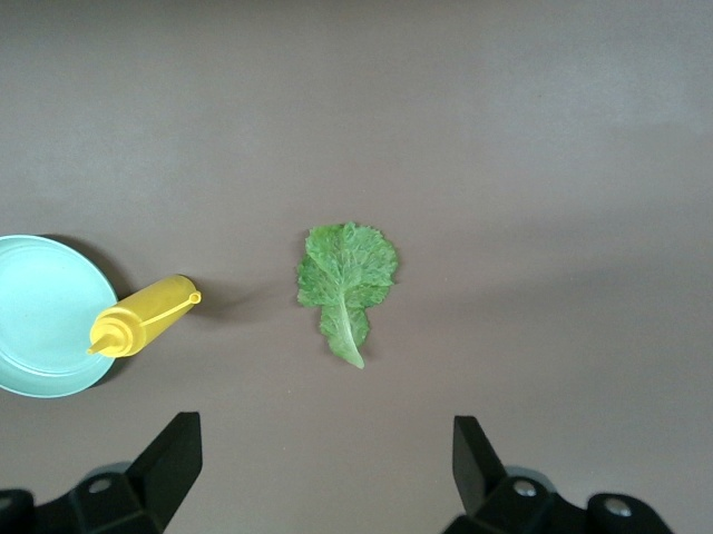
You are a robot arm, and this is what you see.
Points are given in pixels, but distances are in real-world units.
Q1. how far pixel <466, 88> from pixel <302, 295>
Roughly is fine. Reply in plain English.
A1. Approximately 12 in.

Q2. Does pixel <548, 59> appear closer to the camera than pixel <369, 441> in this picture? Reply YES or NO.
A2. YES

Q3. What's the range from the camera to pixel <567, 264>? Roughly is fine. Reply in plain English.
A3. 21 in or so.

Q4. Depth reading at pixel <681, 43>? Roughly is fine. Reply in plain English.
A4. Depth: 19 in.

